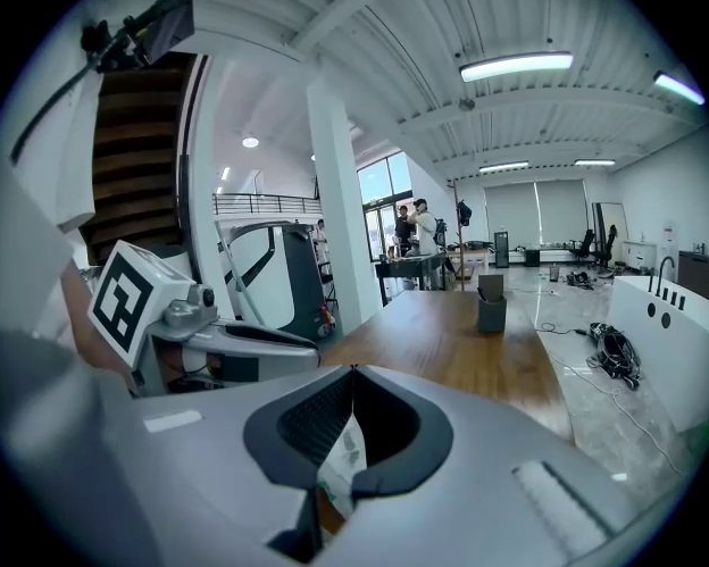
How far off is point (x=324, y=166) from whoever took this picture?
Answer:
approx. 3.6 ft
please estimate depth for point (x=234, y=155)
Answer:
approx. 14.8 ft
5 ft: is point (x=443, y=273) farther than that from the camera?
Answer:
yes
